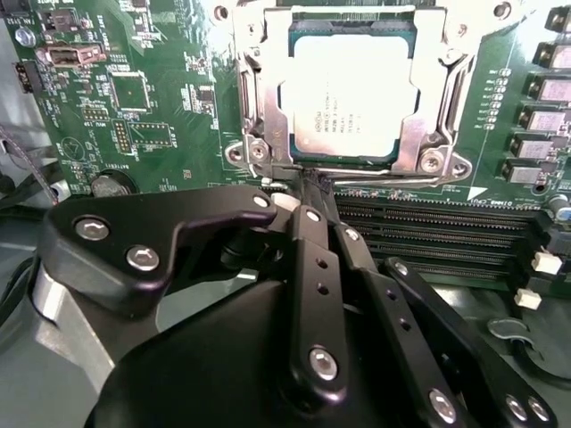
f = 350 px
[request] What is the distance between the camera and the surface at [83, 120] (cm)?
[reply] The surface at [83, 120] sits about 16.4 cm away.
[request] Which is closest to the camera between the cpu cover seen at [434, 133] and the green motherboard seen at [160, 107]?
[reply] The cpu cover is nearer.
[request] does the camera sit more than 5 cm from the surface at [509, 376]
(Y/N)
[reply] Y.
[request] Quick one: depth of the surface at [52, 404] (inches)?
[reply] It's 5.1 in away.
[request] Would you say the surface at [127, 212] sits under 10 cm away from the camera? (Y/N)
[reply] Y.
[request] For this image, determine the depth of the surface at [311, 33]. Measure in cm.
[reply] It's 12.0 cm away.
